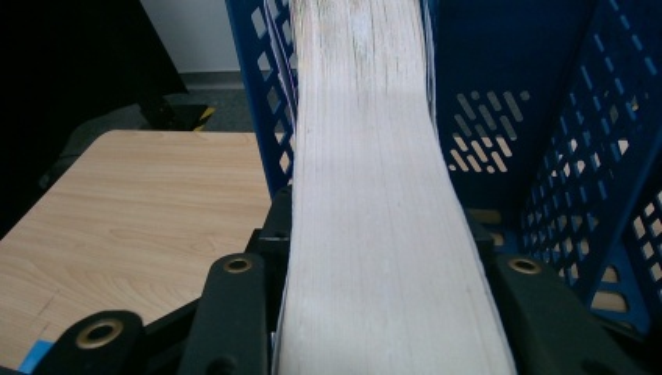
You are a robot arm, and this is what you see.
Out of the point at x=381, y=325 and the point at x=586, y=128, which is closer in?
1. the point at x=586, y=128 2. the point at x=381, y=325
=> 2.
distance camera the point at x=511, y=67
1. 22.2 cm 2. 44.6 cm
=> 1.
Along the viewing direction, how far away is the point at x=372, y=149?
1. 13.8 cm 2. 19.4 cm 3. 9.8 cm 4. 27.4 cm
=> 3.
Distance of the point at x=467, y=342 relative to the point at x=372, y=149?
1. 1.0 cm 2. 5.5 cm 3. 1.8 cm 4. 3.2 cm
=> 2.
Between the point at x=511, y=67 and the point at x=381, y=325, how far is it?
1. 10.5 cm 2. 45.7 cm 3. 22.0 cm 4. 5.1 cm
=> 3.
Not the pixel distance, the real one: how far is the point at x=586, y=128 from the point at x=323, y=217?
1. 17.6 cm 2. 32.0 cm
=> 1.
